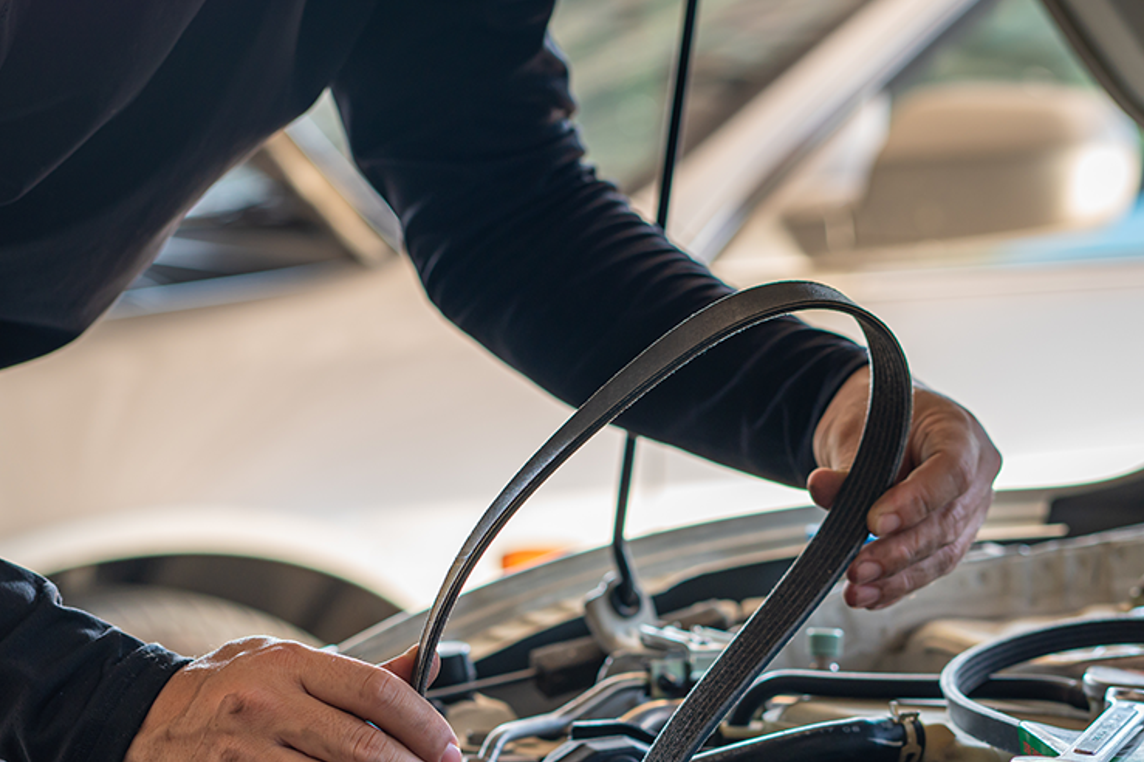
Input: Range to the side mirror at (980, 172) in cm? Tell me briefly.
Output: Depth: 138 centimetres.
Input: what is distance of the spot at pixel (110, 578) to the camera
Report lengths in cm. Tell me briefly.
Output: Depth: 128 centimetres.
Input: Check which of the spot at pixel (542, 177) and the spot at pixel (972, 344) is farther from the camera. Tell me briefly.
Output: Farther: the spot at pixel (972, 344)
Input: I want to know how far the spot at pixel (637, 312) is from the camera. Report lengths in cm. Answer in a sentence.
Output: It's roughly 72 centimetres from the lens.
